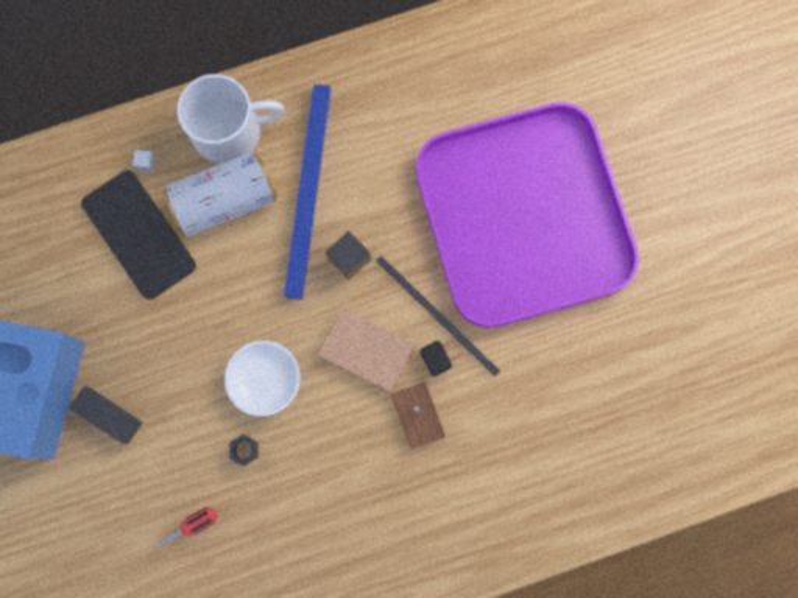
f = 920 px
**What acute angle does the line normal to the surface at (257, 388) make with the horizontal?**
around 89 degrees

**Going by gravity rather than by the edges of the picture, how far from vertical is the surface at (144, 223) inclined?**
around 90 degrees

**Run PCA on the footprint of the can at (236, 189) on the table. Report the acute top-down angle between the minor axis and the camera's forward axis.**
around 23 degrees

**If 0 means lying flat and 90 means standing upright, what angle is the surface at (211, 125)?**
around 0 degrees

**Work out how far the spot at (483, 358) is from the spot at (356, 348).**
around 153 mm

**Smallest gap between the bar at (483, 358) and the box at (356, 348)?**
around 40 mm

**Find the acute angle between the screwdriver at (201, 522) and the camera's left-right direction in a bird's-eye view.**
around 30 degrees

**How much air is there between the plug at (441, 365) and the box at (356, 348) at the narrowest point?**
around 8 mm

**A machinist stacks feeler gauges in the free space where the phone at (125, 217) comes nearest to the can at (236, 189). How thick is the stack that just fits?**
around 11 mm

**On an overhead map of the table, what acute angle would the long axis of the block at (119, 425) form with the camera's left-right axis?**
around 32 degrees

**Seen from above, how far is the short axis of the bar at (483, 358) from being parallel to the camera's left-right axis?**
around 44 degrees

